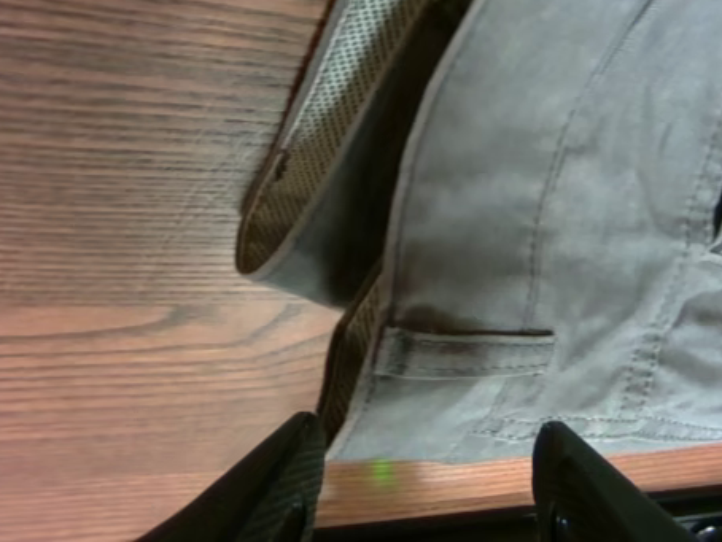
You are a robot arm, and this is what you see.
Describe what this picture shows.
A grey stitched garment with a mesh lining lies on a wood-grain surface, with two black gripper fingers at the bottom edge.

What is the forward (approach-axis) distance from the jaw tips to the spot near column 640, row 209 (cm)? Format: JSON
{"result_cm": 7.2}

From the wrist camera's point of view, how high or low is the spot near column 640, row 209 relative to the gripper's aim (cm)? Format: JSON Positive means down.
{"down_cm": -1.8}

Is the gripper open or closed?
The gripper is open, with its two fingers spread apart.

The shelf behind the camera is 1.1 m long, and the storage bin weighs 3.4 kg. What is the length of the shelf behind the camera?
The shelf behind the camera is 1.1 m long.

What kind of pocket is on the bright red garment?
The garment is actually grey, not bright red, and it has a stitched pocket with a flap or band along its top.

